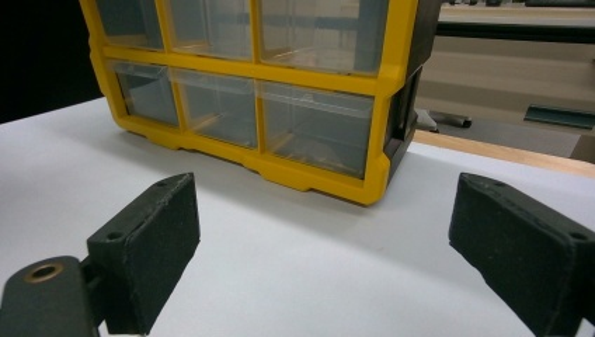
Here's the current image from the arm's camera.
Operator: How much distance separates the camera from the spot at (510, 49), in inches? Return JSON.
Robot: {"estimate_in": 44.0}
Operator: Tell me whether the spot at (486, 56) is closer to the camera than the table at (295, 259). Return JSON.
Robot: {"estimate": false}
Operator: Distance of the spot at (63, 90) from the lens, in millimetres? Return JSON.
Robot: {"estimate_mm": 1183}
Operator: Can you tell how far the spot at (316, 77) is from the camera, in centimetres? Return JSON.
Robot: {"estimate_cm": 25.5}
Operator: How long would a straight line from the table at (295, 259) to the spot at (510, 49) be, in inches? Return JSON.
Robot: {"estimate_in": 50.7}
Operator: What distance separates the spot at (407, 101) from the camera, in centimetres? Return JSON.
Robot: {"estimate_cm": 30.0}
